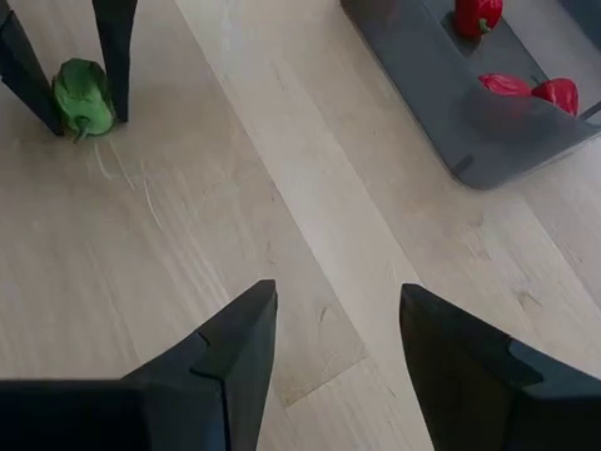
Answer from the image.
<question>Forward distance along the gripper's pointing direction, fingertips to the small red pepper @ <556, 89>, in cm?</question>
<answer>approx. 17.0 centimetres</answer>
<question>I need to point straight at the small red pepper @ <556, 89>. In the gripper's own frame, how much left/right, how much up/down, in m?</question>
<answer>right: 0.147 metres / up: 0.048 metres</answer>
